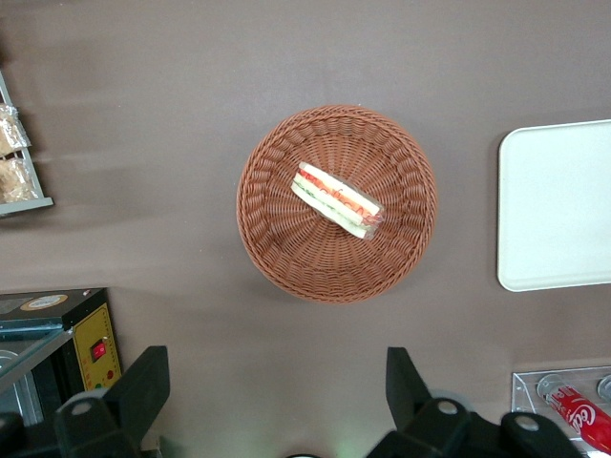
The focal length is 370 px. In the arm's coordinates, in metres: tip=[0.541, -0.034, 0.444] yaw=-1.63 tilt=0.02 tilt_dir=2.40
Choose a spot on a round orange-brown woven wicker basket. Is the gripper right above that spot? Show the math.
Round orange-brown woven wicker basket: at (278, 251)
Spot straight below the gripper: (303, 216)
Gap right in the picture ≈ -0.041 m
Gap up in the picture ≈ -0.057 m
Picture right, in the arm's axes = (cos(yaw), sin(yaw)) = (cos(-1.63), sin(-1.63)) = (-0.059, -0.998)
Picture up, in the arm's axes = (-sin(yaw), cos(yaw)) = (0.998, -0.059)
Move = gap right × picture right + gap up × picture up = -0.041 × (-0.059, -0.998) + (-0.057) × (0.998, -0.059) = (-0.054, 0.044) m
Goal = tip + move = (0.541, -0.034) + (-0.054, 0.044) = (0.487, 0.010) m
Distance to move = √((-0.054)² + 0.044²) = 0.070 m
Lined up (within 0.02 m)? 0.070 ≥ 0.02, so no
